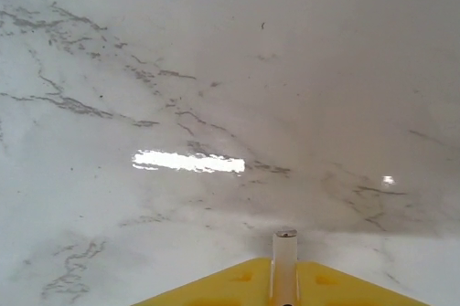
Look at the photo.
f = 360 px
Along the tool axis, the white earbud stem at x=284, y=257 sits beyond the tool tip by 7 mm.
